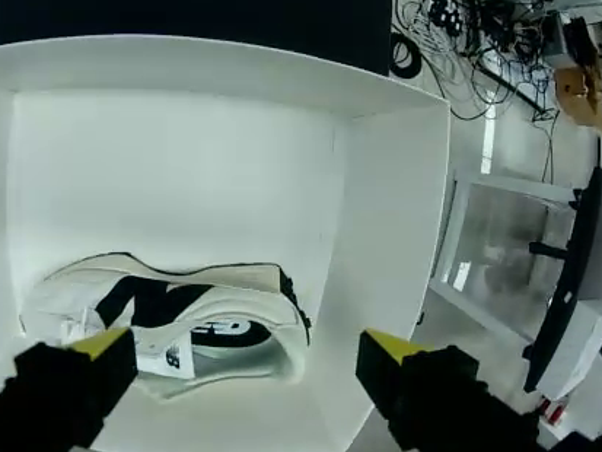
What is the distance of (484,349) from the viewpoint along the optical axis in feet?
5.46

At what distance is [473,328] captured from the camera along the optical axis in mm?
1603

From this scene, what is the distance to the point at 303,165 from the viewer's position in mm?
296

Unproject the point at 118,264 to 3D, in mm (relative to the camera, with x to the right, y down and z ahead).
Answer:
(-172, 38, 254)

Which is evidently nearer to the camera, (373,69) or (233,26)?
(233,26)

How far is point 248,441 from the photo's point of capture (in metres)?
0.22

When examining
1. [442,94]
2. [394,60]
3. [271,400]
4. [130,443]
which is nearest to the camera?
[130,443]

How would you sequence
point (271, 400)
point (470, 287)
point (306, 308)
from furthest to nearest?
point (470, 287)
point (306, 308)
point (271, 400)

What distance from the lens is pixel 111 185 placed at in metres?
0.25

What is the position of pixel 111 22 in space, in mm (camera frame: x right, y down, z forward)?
(-177, -207, 212)

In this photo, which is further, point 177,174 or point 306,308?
point 306,308

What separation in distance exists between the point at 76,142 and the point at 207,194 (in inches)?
5.67

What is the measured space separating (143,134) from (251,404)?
0.28 m

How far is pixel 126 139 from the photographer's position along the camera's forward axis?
244mm

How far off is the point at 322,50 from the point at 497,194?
1.34m

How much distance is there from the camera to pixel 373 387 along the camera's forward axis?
3.69 inches

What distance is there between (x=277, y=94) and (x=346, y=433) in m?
0.30

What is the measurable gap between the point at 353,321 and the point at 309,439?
0.12m

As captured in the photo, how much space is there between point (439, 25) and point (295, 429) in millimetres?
1521

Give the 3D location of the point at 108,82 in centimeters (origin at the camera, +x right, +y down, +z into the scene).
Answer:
(-16.1, -12.8, 20.7)

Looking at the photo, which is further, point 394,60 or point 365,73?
point 394,60

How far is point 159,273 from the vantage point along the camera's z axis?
273 mm

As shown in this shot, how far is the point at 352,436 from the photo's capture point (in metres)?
0.22
